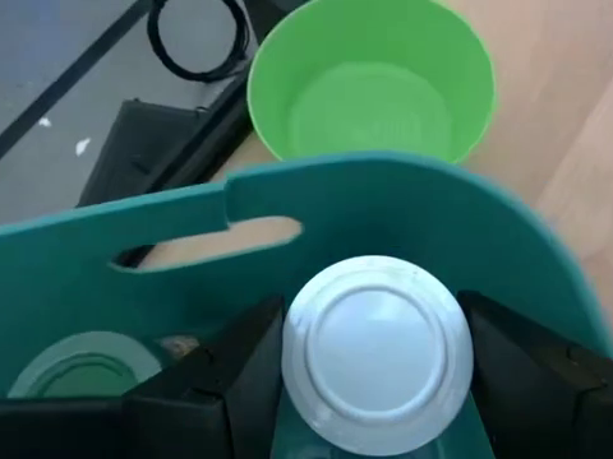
Seen from the camera, the surface at (487, 383) lies at a depth of 8.3 cm.
The image puts the surface at (339, 97) at a depth of 24.5 cm.
The direct distance between the surface at (86, 138) and the surface at (358, 375) works out to 145.7 cm.
